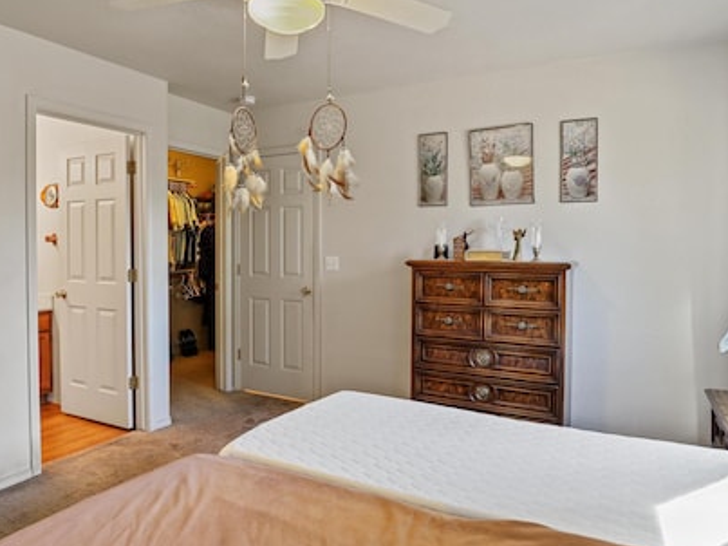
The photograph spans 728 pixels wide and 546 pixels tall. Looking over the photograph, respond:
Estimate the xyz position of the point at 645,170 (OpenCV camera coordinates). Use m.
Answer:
(1.69, -0.62, 3.44)

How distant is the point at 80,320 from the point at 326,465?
9.88 ft

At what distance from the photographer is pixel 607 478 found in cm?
177

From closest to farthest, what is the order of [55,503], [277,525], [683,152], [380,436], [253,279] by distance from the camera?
[277,525], [380,436], [55,503], [683,152], [253,279]

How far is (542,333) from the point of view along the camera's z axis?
10.8 ft

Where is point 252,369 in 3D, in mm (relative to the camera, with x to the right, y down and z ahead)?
(-1018, 865, 4931)

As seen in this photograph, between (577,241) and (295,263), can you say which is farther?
(295,263)

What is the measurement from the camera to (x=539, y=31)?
9.92 ft

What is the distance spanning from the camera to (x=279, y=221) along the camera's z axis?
15.5ft

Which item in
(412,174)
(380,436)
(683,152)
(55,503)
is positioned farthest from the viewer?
(412,174)

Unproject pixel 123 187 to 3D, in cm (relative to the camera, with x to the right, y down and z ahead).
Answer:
(-167, -60, 370)

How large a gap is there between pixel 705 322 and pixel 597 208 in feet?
2.91

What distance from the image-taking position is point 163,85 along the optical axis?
3759mm

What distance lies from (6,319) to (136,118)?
1.52m

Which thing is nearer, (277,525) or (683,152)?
(277,525)

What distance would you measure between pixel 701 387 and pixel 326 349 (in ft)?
8.35

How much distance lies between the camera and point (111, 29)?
283cm

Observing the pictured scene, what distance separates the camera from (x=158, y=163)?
376cm

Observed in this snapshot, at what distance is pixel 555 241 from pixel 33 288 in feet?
10.5

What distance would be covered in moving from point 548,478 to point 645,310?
2.10 m

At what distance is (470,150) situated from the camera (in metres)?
3.88

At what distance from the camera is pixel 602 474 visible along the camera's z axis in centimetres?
180

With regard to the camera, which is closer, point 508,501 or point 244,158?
point 508,501
